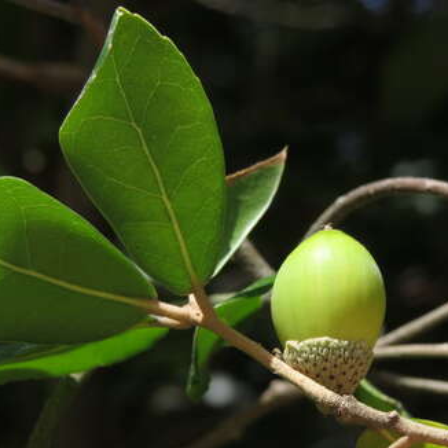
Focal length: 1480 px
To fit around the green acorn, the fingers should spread 0.016 meters.
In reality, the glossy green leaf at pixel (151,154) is 0.020 meters wide.
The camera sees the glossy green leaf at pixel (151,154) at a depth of 0.202 meters.
